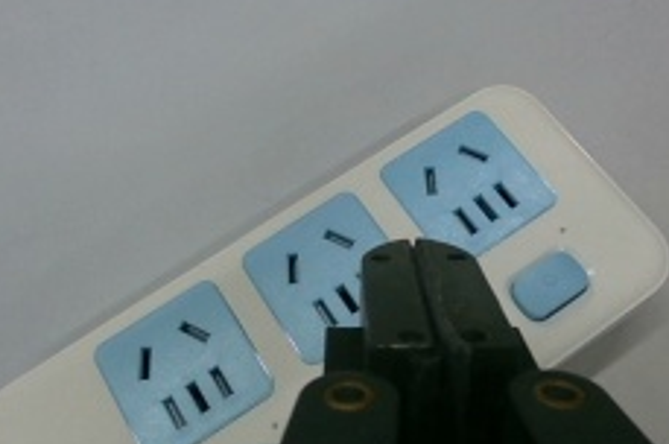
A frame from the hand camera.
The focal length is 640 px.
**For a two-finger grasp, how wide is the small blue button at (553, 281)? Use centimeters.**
1.2 cm.

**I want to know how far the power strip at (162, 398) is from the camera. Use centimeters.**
14.9 cm.

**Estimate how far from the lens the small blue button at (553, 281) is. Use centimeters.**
15.3 cm.

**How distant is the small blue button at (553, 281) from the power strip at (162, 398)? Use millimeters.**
97 mm.

